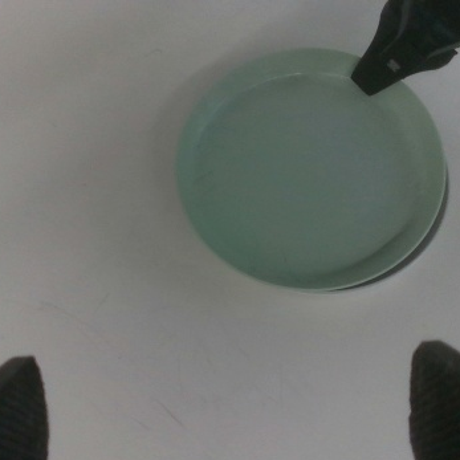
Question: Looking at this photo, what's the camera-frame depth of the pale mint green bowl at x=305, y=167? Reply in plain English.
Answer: In this image, the depth of the pale mint green bowl at x=305, y=167 is roughly 45.8 centimeters.

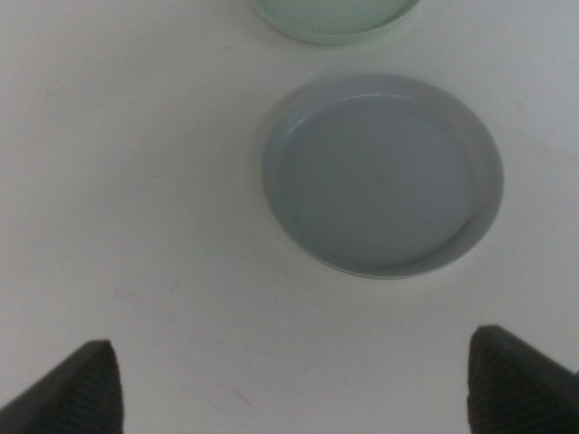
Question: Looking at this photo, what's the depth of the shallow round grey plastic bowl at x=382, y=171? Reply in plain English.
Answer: In this image, the depth of the shallow round grey plastic bowl at x=382, y=171 is roughly 45.2 centimeters.

